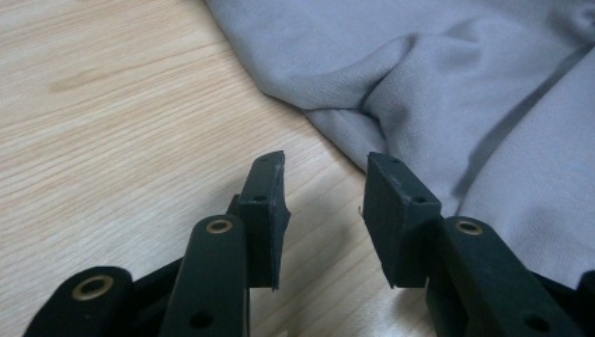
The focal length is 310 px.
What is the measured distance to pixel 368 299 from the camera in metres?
0.106

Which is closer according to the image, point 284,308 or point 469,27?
point 284,308

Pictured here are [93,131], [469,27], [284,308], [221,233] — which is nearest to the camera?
[221,233]

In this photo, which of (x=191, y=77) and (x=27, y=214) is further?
(x=191, y=77)

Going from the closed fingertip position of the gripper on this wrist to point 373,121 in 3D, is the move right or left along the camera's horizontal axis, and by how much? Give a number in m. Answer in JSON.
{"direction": "right", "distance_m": 0.026}

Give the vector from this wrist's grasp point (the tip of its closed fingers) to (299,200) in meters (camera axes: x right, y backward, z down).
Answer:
(-0.009, -0.008, 0.005)

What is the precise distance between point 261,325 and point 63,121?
0.381ft

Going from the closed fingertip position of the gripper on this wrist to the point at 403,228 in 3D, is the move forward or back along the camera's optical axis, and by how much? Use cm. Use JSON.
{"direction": "back", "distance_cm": 4.0}

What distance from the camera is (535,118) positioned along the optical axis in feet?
0.477

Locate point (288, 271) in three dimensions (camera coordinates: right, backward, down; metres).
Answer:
(-0.003, -0.108, 0.036)

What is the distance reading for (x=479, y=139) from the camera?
134 mm

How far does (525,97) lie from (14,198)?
0.235 m

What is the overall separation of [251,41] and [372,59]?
0.060m

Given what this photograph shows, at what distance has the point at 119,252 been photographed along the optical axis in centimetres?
10.6

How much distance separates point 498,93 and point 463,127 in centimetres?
4.4

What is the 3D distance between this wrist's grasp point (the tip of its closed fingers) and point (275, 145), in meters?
0.032

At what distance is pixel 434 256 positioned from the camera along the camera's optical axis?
7.2 cm

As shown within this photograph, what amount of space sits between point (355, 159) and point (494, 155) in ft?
0.193

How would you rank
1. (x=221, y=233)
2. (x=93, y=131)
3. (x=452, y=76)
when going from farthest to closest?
(x=452, y=76), (x=93, y=131), (x=221, y=233)

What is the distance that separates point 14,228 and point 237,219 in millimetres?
92

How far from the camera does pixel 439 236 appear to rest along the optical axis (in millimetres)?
70

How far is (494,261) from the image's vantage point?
0.059m

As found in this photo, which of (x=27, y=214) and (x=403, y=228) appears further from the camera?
(x=27, y=214)

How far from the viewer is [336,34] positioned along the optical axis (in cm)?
16.5

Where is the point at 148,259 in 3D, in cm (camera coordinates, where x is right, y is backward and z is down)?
(-5.2, -10.6, 3.2)

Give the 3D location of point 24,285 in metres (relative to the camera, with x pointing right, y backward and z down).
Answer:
(-0.089, -0.098, 0.038)

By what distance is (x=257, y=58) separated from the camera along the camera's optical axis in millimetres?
146
